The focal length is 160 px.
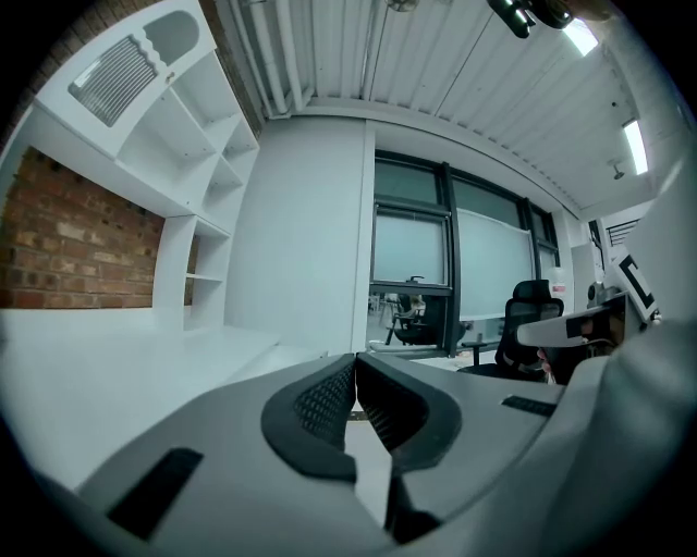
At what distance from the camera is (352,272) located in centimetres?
112.3

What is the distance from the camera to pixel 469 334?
1758mm

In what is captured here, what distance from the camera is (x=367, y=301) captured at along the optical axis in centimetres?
110.6

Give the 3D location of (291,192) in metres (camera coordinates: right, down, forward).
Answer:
(-0.445, -0.642, 1.126)

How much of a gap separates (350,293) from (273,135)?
1.58 m

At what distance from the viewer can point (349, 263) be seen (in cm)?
112.6

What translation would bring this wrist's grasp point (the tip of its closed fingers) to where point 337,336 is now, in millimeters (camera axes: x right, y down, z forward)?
(-98, 354, 965)

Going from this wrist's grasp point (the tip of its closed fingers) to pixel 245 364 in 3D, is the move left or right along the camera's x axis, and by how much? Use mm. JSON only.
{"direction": "left", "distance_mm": 337}

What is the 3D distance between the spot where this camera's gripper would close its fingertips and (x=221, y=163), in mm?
1010

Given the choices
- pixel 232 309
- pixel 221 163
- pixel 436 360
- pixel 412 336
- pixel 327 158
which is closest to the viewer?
pixel 221 163

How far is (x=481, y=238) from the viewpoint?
160.9 centimetres

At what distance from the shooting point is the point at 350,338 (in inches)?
42.63

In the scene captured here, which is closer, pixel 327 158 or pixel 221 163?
pixel 221 163

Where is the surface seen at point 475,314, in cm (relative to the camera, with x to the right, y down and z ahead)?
(134.6, 41.4, 150.4)

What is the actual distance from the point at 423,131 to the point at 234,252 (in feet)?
6.82

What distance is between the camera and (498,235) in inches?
64.93

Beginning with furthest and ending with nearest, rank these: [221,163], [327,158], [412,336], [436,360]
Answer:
[412,336], [436,360], [327,158], [221,163]

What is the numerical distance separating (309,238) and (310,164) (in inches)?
25.34

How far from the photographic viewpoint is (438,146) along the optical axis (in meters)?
1.40

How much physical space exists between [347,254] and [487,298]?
5.476ft

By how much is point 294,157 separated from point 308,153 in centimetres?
12.1

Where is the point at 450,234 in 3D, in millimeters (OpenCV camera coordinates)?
(1014, -430, 1497)

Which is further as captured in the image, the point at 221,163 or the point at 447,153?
the point at 447,153

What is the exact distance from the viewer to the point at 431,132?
4.196ft

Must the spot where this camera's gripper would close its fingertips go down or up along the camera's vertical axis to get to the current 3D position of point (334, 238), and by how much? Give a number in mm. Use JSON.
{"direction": "up", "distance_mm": 319}

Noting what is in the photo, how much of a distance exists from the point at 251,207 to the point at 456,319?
2.02m

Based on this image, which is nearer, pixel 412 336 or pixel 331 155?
pixel 331 155
